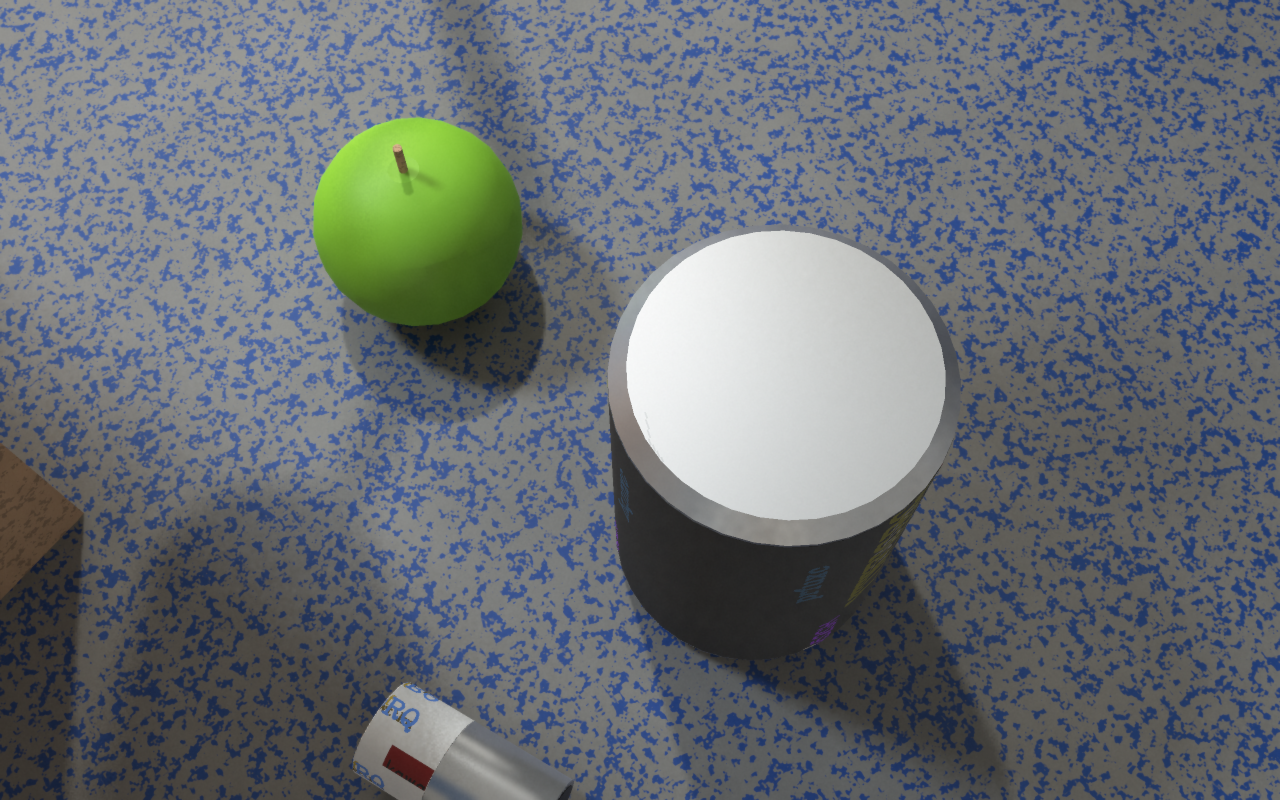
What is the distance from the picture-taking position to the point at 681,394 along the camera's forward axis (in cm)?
27.4

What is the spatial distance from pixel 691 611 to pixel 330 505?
4.55 inches

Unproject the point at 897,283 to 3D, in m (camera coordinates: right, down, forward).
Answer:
(0.055, -0.025, 0.284)

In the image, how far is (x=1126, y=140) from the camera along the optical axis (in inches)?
16.92

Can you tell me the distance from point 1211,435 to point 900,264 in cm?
10.3

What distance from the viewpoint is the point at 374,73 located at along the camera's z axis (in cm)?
44.1

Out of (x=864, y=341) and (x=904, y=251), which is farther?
(x=904, y=251)

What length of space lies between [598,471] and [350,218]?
99 millimetres

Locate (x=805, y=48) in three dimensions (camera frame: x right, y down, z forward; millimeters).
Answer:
(55, -117, 444)

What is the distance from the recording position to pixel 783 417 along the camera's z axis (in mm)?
271

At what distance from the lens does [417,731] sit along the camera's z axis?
1.080ft

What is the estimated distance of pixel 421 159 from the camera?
362 millimetres

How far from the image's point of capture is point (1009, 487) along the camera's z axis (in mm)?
382

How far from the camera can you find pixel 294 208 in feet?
1.38

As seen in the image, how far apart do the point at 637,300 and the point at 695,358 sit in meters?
0.02

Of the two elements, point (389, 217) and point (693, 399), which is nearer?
point (693, 399)

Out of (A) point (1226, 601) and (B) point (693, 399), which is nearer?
(B) point (693, 399)
